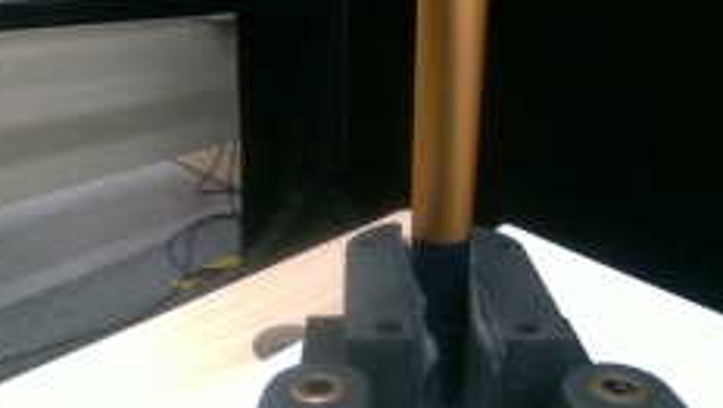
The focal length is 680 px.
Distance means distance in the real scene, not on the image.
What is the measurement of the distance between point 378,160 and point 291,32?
331mm

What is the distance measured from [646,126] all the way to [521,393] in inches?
44.26

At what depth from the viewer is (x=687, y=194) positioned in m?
1.079

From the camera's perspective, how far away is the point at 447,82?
0.085 metres

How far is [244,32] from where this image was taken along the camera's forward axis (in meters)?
1.267

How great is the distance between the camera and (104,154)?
5.117 ft

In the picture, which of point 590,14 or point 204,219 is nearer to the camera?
point 590,14

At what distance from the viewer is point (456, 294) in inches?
3.73

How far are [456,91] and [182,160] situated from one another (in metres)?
2.118

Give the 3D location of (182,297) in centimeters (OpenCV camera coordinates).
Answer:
(-44.1, 23.1, 165.8)

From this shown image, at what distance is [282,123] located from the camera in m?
1.423

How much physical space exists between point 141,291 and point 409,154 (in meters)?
0.761

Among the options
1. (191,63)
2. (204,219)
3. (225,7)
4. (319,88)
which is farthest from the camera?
(204,219)

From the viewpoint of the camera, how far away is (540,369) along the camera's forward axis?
0.075m

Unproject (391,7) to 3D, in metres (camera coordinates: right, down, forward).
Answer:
(0.059, -0.388, 1.360)

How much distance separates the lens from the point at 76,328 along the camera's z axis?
4.961 ft

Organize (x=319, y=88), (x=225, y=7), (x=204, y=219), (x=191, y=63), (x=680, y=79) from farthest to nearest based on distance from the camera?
(x=204, y=219)
(x=191, y=63)
(x=319, y=88)
(x=225, y=7)
(x=680, y=79)

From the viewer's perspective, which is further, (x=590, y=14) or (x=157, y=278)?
(x=157, y=278)

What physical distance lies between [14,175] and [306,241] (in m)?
0.641

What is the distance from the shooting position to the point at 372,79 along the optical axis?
1.435 meters

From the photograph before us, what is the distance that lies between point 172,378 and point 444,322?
1.146ft

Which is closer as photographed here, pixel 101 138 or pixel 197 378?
pixel 197 378

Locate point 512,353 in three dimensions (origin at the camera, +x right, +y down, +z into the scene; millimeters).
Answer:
(17, 17, 75)
